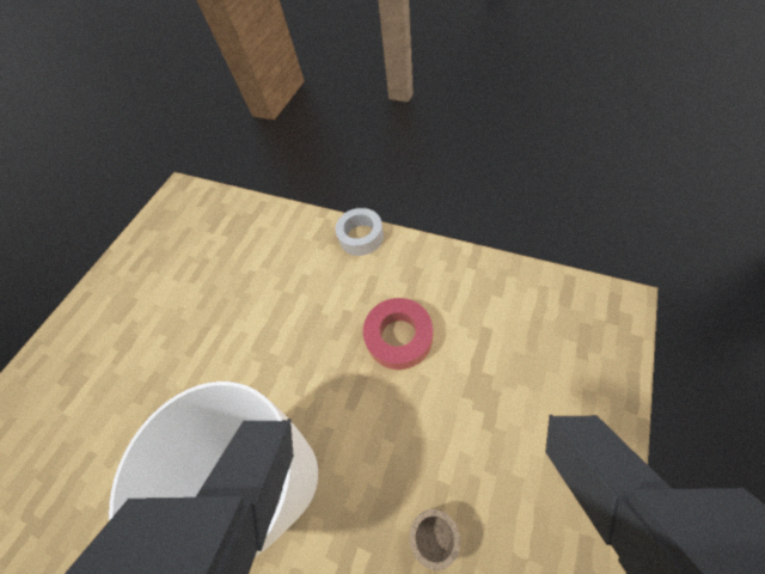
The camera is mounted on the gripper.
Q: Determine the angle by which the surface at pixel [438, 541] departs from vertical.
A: 90°
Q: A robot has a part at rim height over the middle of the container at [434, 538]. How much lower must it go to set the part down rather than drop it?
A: 2.0 cm
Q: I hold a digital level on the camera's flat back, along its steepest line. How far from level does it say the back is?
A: 30°
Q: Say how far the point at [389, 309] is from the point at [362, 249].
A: 7.9 cm
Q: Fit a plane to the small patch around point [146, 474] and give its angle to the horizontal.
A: 84°
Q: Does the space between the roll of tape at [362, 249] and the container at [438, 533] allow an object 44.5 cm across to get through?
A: no
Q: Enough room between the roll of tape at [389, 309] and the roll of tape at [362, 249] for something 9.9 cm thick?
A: no
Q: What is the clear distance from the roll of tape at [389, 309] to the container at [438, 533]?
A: 10.5 cm
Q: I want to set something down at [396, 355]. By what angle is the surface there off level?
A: 0°
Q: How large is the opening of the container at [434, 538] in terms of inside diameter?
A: 2.5 cm
